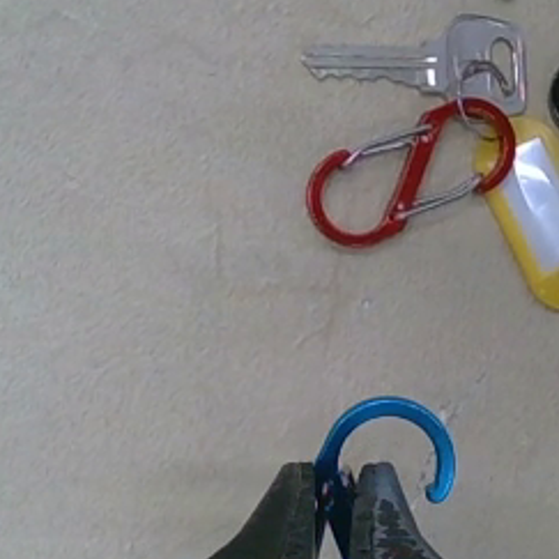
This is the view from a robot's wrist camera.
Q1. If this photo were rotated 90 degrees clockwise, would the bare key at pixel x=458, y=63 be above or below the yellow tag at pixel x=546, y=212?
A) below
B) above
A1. B

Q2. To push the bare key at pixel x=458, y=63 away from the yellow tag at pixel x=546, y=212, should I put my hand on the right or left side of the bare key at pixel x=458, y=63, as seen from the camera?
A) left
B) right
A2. B

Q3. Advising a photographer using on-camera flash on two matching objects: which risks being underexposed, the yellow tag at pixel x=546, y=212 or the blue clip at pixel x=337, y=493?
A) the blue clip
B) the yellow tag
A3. B

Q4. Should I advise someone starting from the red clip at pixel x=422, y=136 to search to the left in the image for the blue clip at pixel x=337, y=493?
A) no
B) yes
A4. B

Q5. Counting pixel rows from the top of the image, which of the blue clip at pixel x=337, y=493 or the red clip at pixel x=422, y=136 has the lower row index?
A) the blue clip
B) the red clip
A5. B

